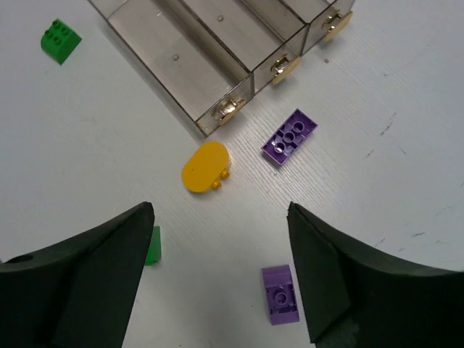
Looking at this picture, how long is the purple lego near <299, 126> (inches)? 2.4 inches
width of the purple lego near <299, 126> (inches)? 1.3 inches
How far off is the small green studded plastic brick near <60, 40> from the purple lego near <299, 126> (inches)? 12.9 inches
